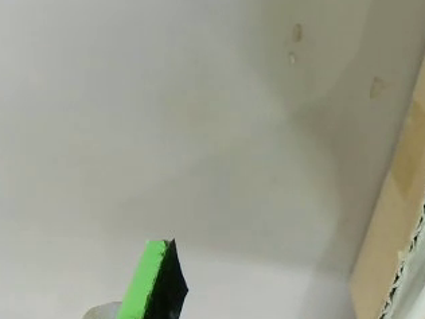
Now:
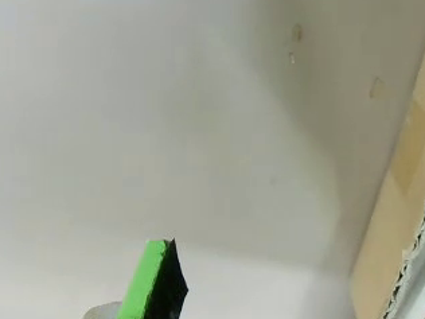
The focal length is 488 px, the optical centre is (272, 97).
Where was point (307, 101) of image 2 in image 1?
[307, 102]
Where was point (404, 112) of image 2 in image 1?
[404, 113]
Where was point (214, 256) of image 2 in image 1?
[213, 257]
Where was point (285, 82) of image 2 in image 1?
[285, 83]
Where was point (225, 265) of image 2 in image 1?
[224, 266]
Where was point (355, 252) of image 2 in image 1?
[355, 253]
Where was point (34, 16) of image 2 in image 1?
[33, 17]
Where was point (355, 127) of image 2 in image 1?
[355, 128]
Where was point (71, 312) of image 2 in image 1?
[71, 313]
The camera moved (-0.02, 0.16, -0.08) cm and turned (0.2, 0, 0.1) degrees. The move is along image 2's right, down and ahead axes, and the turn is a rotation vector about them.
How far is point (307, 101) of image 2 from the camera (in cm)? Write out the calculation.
Same point in image 1: (307, 102)
Lens distortion: small
Corrected for the turn = (307, 102) rotated by (-0.2, 0, -0.1) degrees = (307, 104)
Disparity in y = 104 - 101 = 3 px, too small to triangulate
Depth by eye ≈ 28.8 cm
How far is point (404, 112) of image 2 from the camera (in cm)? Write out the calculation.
Same point in image 1: (404, 113)
Lens distortion: small
Corrected for the turn = (404, 113) rotated by (-0.2, 0, -0.1) degrees = (404, 114)
Disparity in y = 114 - 112 = 2 px, too small to triangulate
Depth by eye ≈ 29.2 cm
